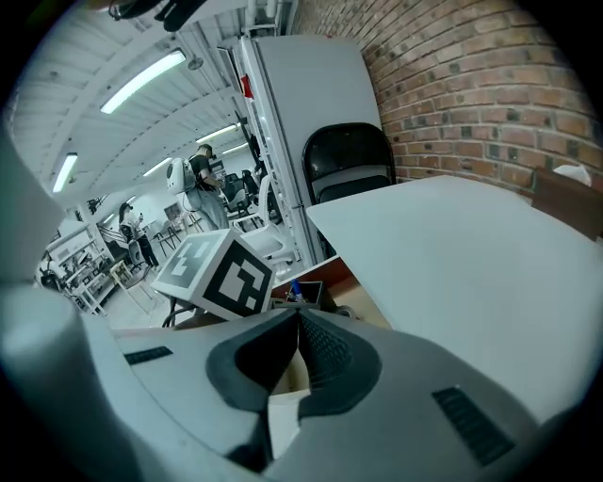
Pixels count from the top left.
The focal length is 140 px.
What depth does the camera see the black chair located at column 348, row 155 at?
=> 53.1cm
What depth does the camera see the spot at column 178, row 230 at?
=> 329.3cm
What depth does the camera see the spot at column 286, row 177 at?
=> 57.9cm
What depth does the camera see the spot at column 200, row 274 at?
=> 8.4cm
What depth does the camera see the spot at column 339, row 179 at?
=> 60.2cm
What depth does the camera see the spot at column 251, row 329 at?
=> 7.1cm
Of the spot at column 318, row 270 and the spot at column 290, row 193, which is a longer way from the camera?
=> the spot at column 290, row 193
